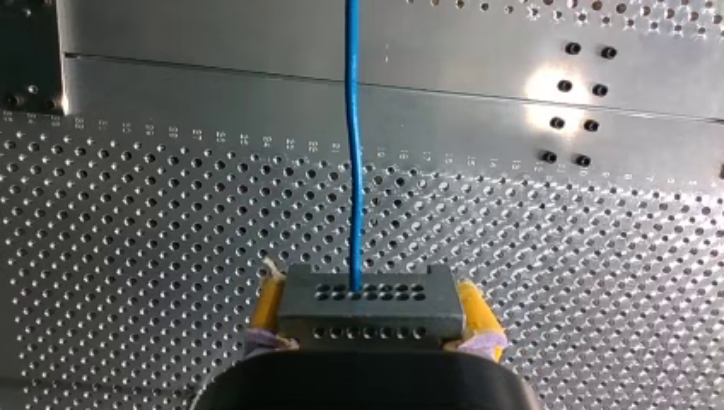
Relative to the camera, pixel column 16, row 190 sits at a depth of 0.457 m.
Relative to the camera, pixel column 695, row 152 sits at a depth of 0.450 m.
Relative to the camera, pixel column 159, row 306 sits at a depth of 0.492 m.
Relative to the camera, pixel column 540, row 286 sits at a depth of 0.490 m.
Relative to the camera, pixel column 426, row 183 sits at a depth of 0.461 m.
Relative to the camera, pixel column 40, row 269 sits at a depth of 0.479 m.
Along the camera's viewing axis, pixel column 106, row 333 is 0.501 m out.
The vector from pixel column 540, row 286 to pixel column 106, row 333 has a length of 0.420 m.
